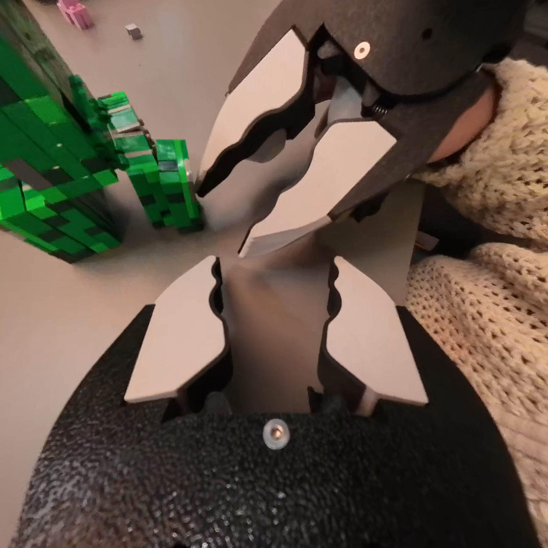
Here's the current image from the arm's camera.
Ranking the spot at pixel (x=59, y=340) and the spot at pixel (x=52, y=145) by depth, the farther comes out as the spot at pixel (x=59, y=340).
Between the spot at pixel (x=183, y=247) and the spot at pixel (x=447, y=129), the one that lies farther from the camera is the spot at pixel (x=183, y=247).
In camera coordinates, the spot at pixel (x=412, y=147) has a depth of 9 centimetres.
From the lens, the spot at pixel (x=370, y=383) is about 6 centimetres away.
Seen from the camera, the spot at pixel (x=27, y=86) lies at a depth of 8 centimetres.
